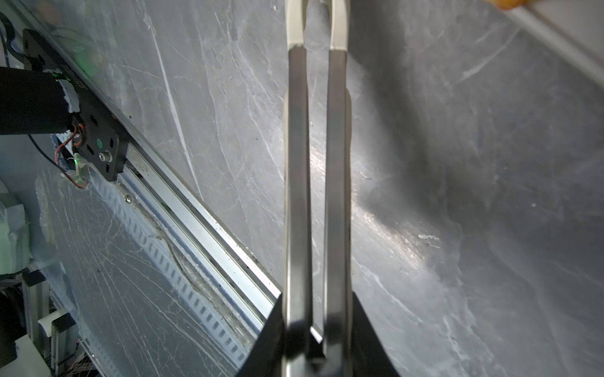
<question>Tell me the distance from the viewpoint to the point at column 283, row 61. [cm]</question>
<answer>14.4 cm</answer>
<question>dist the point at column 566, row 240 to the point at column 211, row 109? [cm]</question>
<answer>24.2 cm</answer>
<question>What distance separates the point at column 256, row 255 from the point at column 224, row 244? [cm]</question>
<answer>4.0 cm</answer>
